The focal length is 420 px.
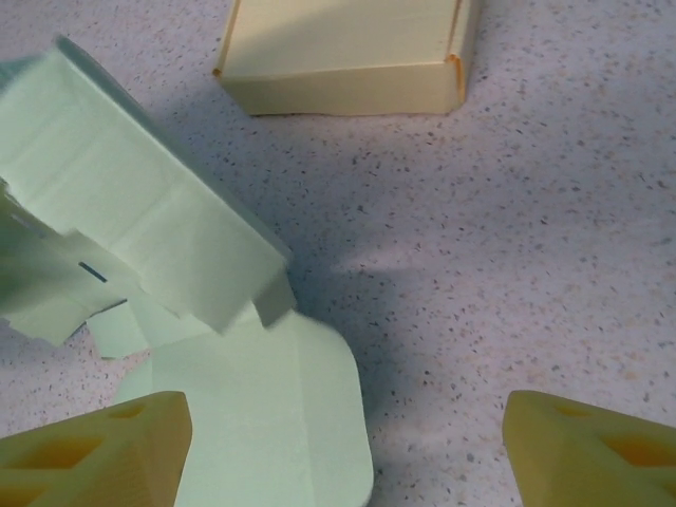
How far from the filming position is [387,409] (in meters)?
0.22

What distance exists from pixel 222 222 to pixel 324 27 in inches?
5.99

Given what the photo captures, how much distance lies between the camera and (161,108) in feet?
1.08

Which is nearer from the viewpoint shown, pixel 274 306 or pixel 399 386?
pixel 274 306

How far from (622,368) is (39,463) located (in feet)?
0.70

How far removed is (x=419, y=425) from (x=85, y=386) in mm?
245

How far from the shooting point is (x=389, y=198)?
0.793ft

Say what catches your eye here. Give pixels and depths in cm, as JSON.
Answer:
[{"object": "raised panel", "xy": [137, 211], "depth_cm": 13.1}]

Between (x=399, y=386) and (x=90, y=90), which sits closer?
(x=90, y=90)

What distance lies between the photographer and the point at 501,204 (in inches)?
8.56

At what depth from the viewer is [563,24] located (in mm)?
224

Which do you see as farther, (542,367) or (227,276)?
(542,367)

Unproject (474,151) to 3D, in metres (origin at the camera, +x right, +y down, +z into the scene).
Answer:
(0.075, -0.059, 0.228)

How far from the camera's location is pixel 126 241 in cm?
13.3

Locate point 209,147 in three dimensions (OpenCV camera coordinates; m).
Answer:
(-0.095, -0.081, 0.302)

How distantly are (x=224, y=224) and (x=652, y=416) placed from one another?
0.20 meters

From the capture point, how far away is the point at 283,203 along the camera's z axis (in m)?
0.27

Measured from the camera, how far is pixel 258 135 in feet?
0.94
